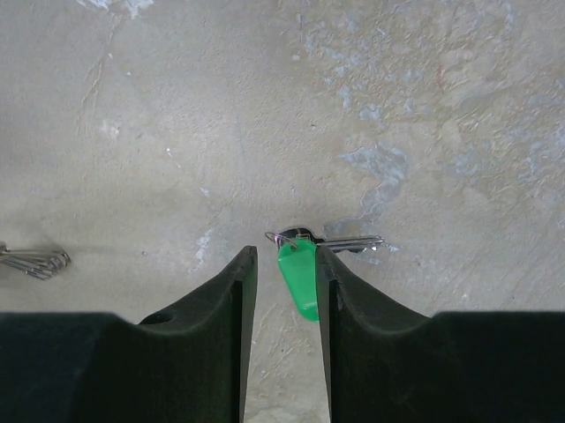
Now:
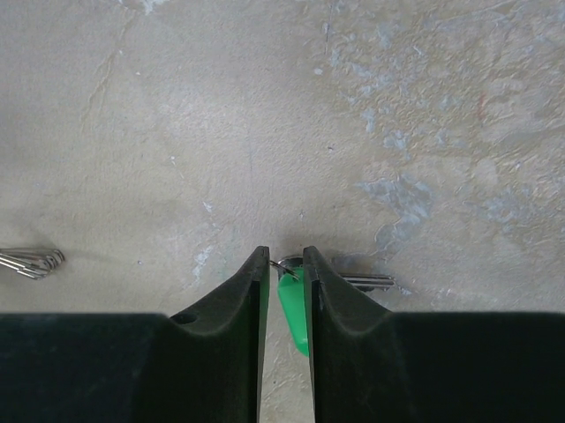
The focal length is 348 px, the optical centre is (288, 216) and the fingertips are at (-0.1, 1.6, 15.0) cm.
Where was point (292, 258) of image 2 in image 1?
[289, 229]
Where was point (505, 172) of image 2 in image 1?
[466, 131]
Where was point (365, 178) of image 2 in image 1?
[347, 149]
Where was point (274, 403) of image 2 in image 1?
[284, 370]
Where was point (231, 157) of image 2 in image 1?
[224, 143]
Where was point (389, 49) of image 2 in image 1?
[357, 32]
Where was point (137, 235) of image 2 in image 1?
[139, 227]
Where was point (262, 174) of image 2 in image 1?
[253, 155]
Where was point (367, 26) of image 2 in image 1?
[335, 14]
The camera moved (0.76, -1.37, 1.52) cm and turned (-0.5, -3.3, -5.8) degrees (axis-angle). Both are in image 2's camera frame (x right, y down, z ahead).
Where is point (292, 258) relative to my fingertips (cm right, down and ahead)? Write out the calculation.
Same point in image 1: (289, 229)
Lens distortion: small
With the camera's turn undone = (289, 229) rotated by (0.5, 3.3, 5.8) degrees = (308, 227)
Parallax in y = 227 - 258 = -31 px
Pixels from centre = 227 - 216 = 11 px
Depth = (focal length * move down - pixels from centre * move ahead) / parallax = (348 * (-1.37) - 11 * 1.52) / (-31) = (-476.76 - 16.72) / (-31) = -493.48 / (-31) = 15.9 cm
Right of the camera = (x - centre x) * depth / focal length = (292 - 288) * 15.9 / 348 = 0.2 cm
Down from the camera = (y - centre y) * depth / focal length = (258 - 216) * 15.9 / 348 = 1.9 cm
From the fingertips = (right, down, depth) - fingertips = (0.2, 1.9, 15.9) - (-0.1, 1.6, 15.0) = (0.3, 0.3, 0.9) cm
Between the fingers? yes
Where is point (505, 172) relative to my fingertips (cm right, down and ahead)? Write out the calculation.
Same point in image 1: (466, 131)
Lens distortion: small
With the camera's turn undone = (466, 131) rotated by (0.5, 3.3, 5.8) degrees = (501, 145)
Parallax in y = 145 - 172 = -27 px
Pixels from centre = 145 - 216 = -71 px
Depth = (focal length * move down - pixels from centre * move ahead) / parallax = (348 * (-1.37) - (-71) * 1.52) / (-27) = (-476.76 - (-107.92)) / (-27) = -368.84 / (-27) = 13.7 cm
Right of the camera: about 8.7 cm
Down from the camera: about -1.8 cm
From the fingertips = (right, down, depth) - fingertips = (8.7, -1.8, 13.7) - (-0.1, 1.6, 15.0) = (8.8, -3.4, -1.3) cm
Between the fingers? no
